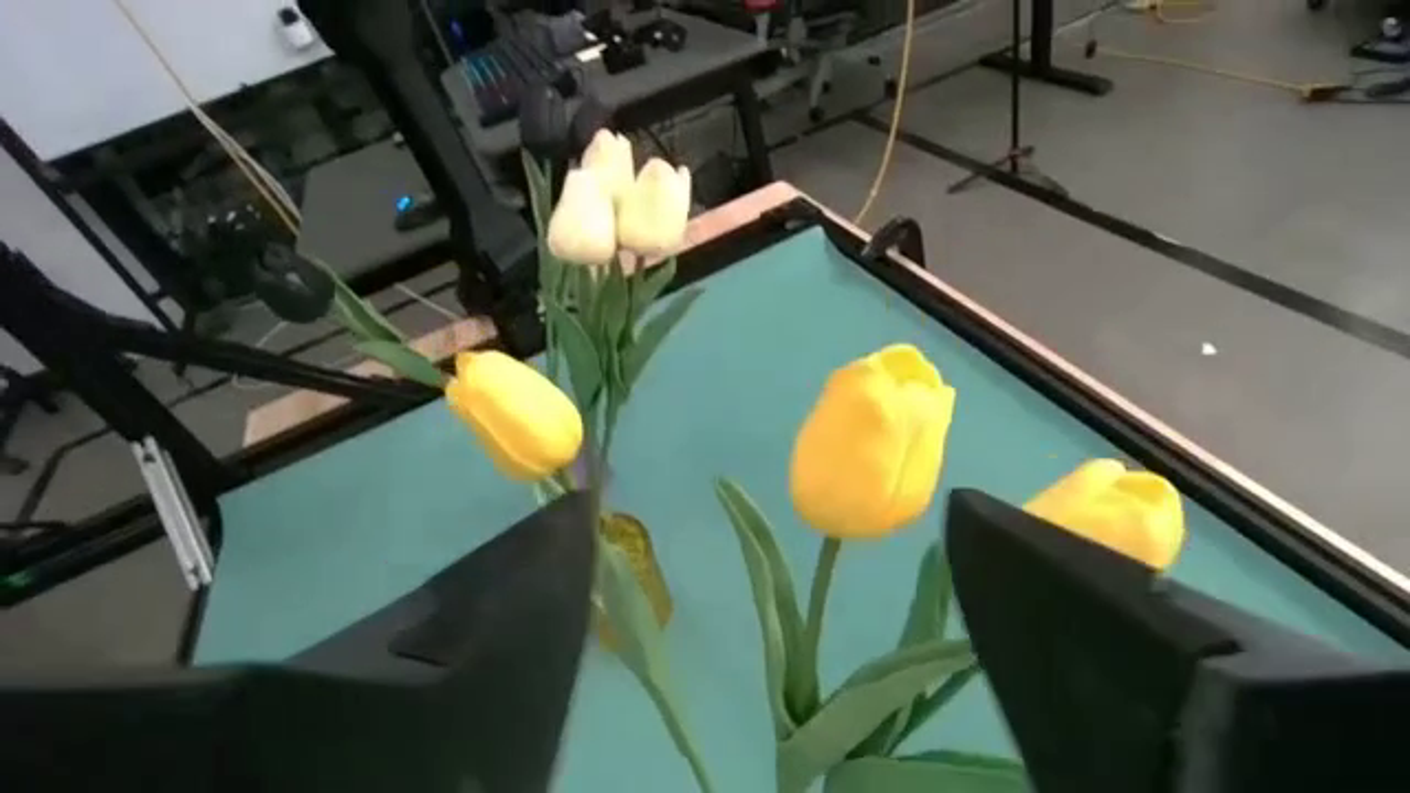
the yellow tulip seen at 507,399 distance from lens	21.7 centimeters
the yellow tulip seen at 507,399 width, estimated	2.7 centimeters
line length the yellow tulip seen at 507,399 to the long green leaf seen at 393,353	28.0 centimeters
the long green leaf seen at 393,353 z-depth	45.5 centimeters
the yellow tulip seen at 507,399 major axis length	4.5 centimeters
